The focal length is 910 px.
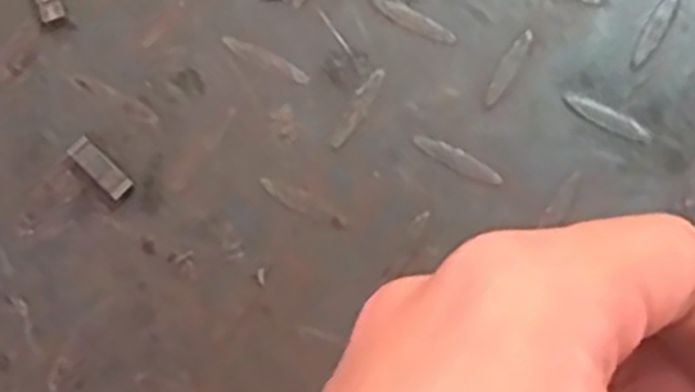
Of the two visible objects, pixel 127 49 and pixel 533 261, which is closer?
pixel 533 261

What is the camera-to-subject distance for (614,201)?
0.743ft

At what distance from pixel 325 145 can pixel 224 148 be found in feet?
0.083

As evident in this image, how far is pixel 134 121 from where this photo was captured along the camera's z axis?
0.747ft

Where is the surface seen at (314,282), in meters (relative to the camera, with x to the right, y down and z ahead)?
(-0.008, 0.021, 0.222)

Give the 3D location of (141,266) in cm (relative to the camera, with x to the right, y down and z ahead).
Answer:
(-5.0, 1.7, 22.1)

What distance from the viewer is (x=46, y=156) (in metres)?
0.226

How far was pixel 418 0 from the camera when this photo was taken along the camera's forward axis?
23.7cm

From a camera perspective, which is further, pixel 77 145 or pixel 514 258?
pixel 77 145

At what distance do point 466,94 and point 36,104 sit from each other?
0.109 metres

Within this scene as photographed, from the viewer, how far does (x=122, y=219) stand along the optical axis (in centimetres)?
22.3

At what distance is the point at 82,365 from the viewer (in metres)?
0.217

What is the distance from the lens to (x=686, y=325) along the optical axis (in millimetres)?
157

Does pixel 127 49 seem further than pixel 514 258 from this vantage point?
Yes

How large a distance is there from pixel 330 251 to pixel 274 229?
0.015m

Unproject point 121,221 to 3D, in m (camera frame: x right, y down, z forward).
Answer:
(-0.055, 0.006, 0.223)

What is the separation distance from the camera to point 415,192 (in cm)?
22.7

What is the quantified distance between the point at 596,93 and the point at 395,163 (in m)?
0.055

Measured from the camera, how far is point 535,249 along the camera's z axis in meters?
0.130

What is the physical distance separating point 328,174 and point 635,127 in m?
0.078
